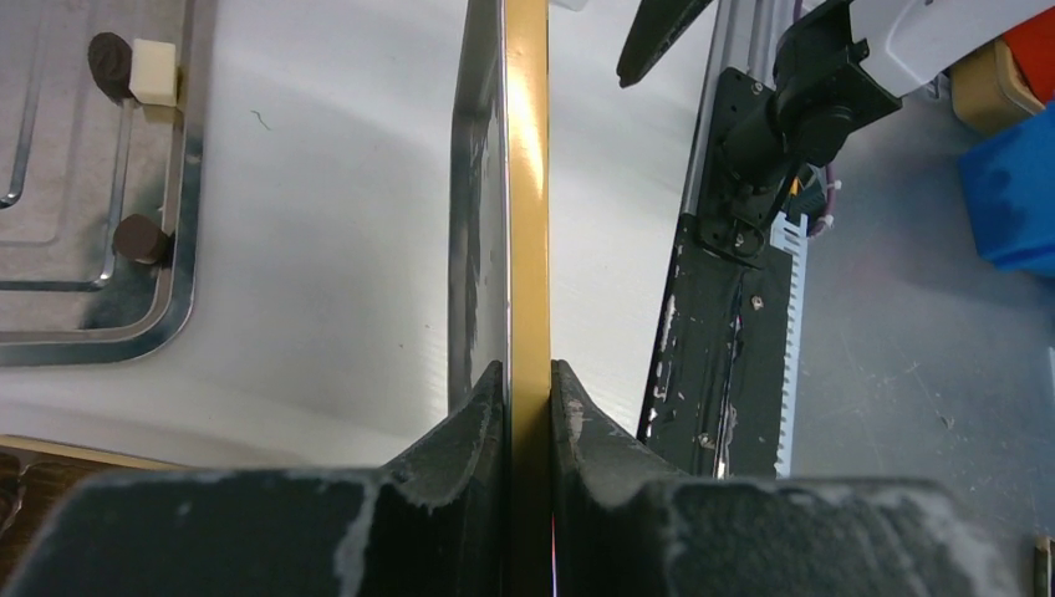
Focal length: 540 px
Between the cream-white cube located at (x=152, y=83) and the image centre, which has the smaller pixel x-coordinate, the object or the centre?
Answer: The object
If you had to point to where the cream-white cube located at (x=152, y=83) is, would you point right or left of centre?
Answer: Left
